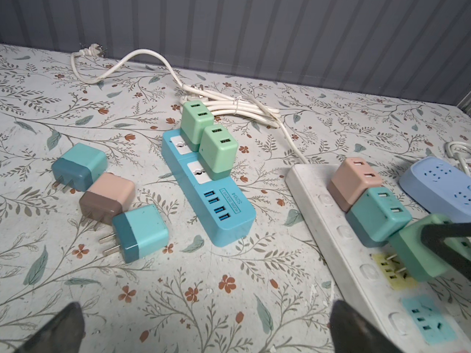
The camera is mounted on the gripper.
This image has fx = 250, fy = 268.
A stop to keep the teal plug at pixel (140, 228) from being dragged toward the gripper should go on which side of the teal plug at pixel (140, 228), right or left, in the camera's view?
right
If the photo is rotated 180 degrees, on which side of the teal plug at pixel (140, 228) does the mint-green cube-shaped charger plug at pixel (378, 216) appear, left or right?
left
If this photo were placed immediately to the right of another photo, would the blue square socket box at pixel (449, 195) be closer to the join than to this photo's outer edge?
no
